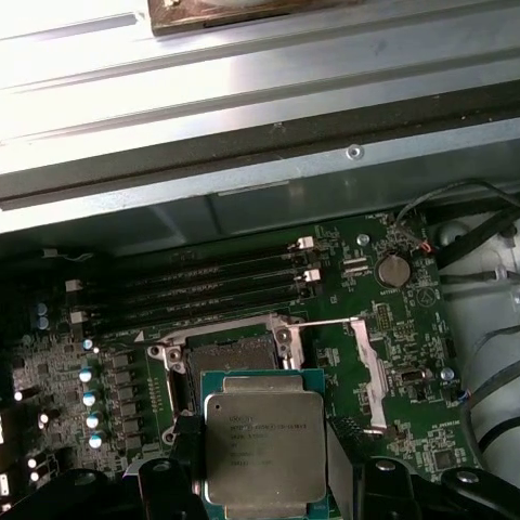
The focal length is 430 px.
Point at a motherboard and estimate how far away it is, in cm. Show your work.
Location: (111, 341)
Opposite edges: (19, 401), (451, 340)
Apparent span = √((451 − 19)² + (401 − 340)²) = 436 px
True span ≈ 28.1 cm
Depth = focal length × true span / apparent span = 430 × 28.1 / 436 = 27.7 cm
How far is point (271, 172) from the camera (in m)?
0.134
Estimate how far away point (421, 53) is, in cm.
30.2
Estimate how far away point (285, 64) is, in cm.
30.4
